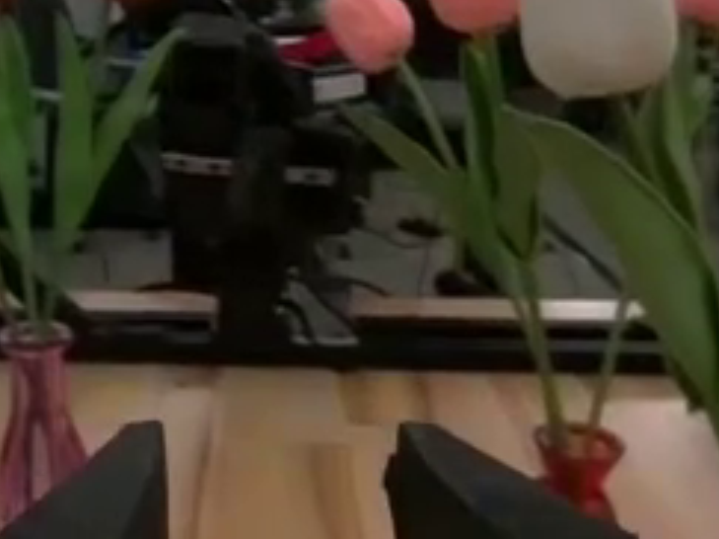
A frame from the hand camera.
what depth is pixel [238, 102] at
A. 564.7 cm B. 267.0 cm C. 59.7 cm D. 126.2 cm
C
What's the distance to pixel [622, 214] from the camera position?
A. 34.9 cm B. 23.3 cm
B
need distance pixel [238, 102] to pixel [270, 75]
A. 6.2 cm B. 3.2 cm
B
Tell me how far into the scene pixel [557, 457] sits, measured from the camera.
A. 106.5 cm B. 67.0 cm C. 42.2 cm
C
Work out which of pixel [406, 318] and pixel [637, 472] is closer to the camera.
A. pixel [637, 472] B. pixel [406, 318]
A
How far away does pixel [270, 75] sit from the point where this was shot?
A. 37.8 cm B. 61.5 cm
B
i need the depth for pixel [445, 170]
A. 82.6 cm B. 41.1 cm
B
